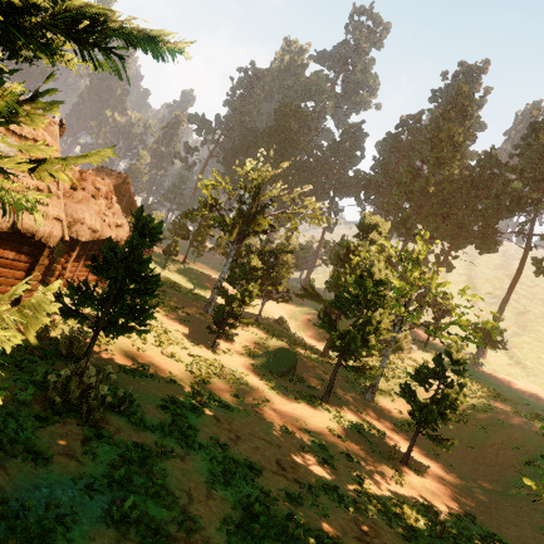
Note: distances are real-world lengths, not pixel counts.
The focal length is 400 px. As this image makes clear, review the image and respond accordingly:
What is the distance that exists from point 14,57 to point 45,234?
14341 mm

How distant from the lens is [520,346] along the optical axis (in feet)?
177

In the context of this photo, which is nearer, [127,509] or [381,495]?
[127,509]

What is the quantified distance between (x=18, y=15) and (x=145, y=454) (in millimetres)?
11052

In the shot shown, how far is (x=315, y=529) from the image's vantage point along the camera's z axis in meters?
11.9

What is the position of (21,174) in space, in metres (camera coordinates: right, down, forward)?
(-10.21, -4.03, 15.80)

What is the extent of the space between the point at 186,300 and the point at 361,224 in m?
17.7

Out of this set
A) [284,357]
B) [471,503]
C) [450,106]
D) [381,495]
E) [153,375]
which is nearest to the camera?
[381,495]

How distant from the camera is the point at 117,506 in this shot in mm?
8990

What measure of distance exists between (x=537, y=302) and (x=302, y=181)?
4658 centimetres

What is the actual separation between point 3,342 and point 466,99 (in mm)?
61016

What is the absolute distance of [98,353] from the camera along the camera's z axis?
16.8 metres

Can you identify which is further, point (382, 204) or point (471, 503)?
point (382, 204)

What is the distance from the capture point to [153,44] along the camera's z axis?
11.0 feet

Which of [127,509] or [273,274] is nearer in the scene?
[127,509]

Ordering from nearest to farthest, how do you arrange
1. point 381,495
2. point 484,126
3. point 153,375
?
point 381,495 < point 153,375 < point 484,126

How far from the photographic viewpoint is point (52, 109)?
4.72m

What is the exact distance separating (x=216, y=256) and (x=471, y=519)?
60481mm

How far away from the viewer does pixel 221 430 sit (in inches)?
597

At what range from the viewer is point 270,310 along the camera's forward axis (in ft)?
148

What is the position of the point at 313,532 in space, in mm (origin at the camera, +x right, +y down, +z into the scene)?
(1096, 6946, 11613)

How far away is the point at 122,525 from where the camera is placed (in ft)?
28.7

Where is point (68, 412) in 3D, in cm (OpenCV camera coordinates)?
(-585, 397, 1179)
